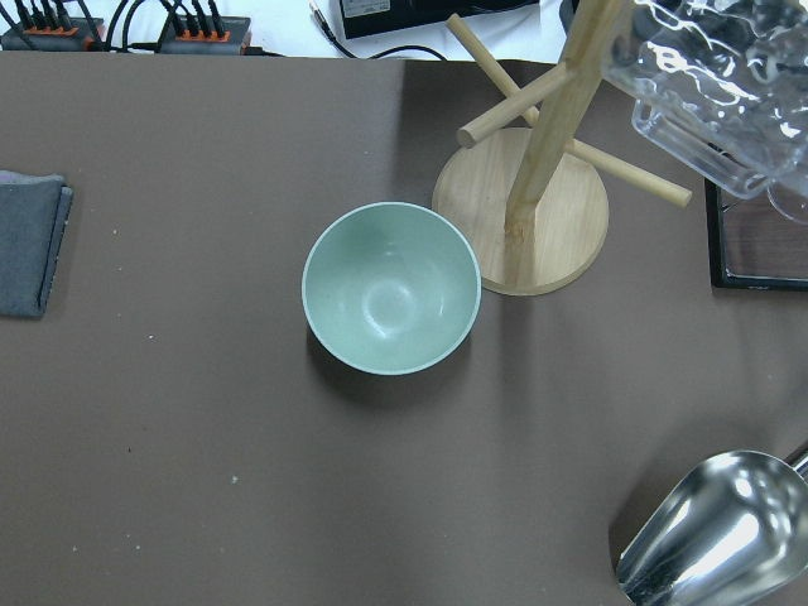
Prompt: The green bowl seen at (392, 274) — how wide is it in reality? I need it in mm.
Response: 133 millimeters

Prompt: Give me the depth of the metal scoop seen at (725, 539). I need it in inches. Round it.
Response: 17 inches

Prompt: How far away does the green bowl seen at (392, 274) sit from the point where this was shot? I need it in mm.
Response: 479 millimeters

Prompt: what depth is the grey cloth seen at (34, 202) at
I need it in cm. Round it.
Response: 51 centimeters

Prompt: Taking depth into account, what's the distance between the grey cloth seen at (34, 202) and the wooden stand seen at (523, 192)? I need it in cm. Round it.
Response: 42 centimeters

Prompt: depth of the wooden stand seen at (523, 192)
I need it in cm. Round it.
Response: 44 centimeters

